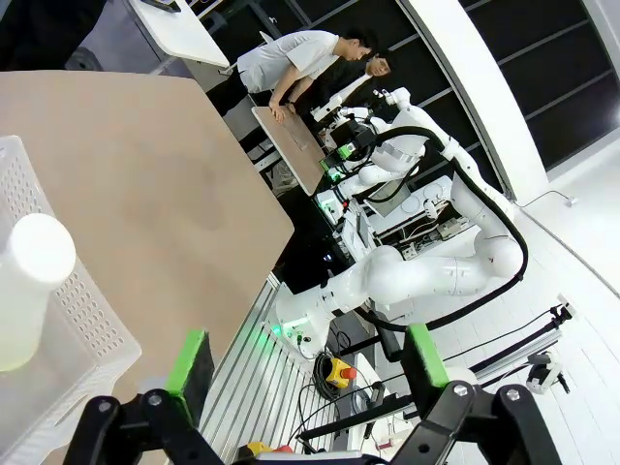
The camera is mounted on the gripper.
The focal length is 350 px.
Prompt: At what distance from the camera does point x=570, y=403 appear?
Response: 1.752 meters or so.

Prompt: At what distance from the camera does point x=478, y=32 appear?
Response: 3.584 meters or so.

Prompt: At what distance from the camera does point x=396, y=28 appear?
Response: 3.949 meters or so.

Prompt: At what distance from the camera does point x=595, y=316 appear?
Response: 2.163 meters or so.

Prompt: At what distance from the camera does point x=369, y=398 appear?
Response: 1.142 meters or so.

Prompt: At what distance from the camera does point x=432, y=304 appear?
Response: 3.856 meters or so.

